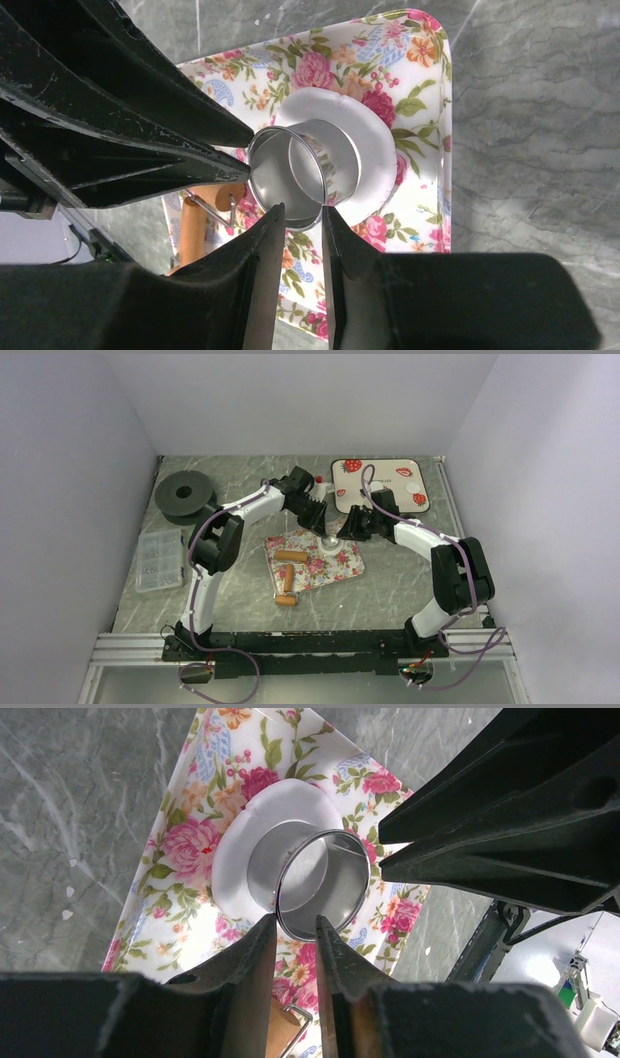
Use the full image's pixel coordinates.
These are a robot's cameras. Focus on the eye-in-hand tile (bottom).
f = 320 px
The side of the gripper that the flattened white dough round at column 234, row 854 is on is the left.
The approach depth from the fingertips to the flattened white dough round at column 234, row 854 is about 1.3 inches.
